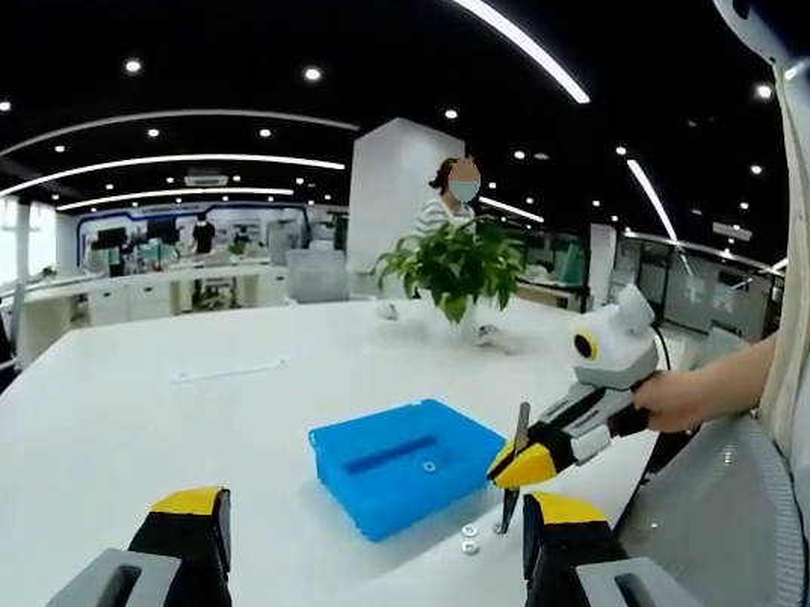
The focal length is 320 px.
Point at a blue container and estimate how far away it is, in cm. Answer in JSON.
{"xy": [398, 464], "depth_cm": 33.4}
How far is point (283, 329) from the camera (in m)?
0.843
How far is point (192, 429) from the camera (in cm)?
35.9
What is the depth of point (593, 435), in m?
0.194
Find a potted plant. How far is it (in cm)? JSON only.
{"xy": [458, 264], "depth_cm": 70.7}
